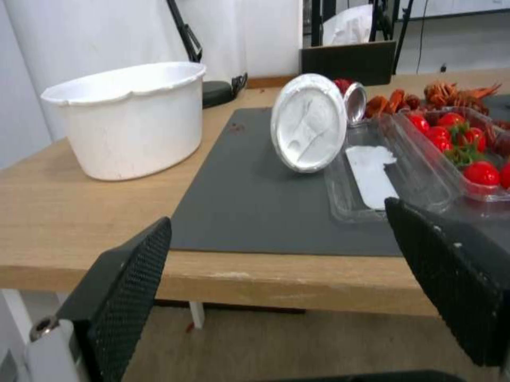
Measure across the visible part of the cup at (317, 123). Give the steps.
Actual span ≈ 8.7 cm
Edge pixels: (270, 123), (347, 123)
Span in pixels = 347 - 270 = 77 px
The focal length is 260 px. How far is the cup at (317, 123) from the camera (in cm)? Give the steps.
Depth = focal length × actual span / span in pixels = 260 × 8.7 / 77 = 29.4 cm
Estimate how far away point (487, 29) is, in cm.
231.5
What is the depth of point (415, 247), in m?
0.095
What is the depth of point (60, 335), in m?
0.061
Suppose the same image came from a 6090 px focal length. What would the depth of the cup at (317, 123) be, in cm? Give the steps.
Depth = focal length × actual span / span in pixels = 6090 × 8.7 / 77 = 688.1 cm
